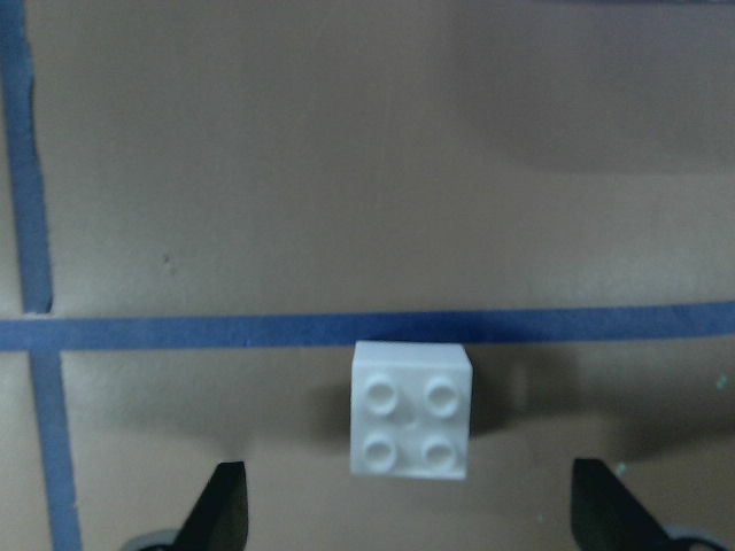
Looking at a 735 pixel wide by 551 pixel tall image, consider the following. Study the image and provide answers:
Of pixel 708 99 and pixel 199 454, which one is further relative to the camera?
pixel 199 454

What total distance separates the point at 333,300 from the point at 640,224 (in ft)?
0.304

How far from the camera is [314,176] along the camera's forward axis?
156mm

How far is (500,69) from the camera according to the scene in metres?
0.149

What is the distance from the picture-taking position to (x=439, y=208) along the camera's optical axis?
15.6 centimetres

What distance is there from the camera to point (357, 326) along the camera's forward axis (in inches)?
6.37

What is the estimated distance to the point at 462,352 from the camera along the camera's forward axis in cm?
15.5

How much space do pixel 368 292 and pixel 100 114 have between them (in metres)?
0.094

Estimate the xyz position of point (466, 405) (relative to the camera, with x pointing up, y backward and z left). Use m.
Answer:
(-0.035, -0.143, -0.025)

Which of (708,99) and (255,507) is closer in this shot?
(708,99)

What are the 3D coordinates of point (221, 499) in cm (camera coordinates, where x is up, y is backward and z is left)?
(-5.2, -12.3, 3.5)

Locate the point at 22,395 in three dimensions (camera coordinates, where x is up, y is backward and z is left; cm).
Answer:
(-3.9, -16.9, 11.2)

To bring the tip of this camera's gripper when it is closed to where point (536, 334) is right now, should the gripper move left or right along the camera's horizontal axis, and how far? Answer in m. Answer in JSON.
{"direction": "right", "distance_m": 0.038}

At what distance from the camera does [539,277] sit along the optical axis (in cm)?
15.7

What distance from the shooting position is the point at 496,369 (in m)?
0.162

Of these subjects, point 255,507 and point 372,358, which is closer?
point 372,358

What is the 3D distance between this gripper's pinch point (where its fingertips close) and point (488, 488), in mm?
27

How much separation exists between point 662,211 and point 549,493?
0.092m

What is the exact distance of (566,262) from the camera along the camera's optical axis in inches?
6.16

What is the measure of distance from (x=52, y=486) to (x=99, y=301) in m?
0.065

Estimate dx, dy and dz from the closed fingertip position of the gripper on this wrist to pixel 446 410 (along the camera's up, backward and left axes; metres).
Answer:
(0.022, 0.018, -0.008)

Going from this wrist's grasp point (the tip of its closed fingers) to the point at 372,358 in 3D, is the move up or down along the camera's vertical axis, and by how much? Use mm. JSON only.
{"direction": "up", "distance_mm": 35}

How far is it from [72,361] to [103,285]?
2.7 cm

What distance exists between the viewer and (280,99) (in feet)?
0.502
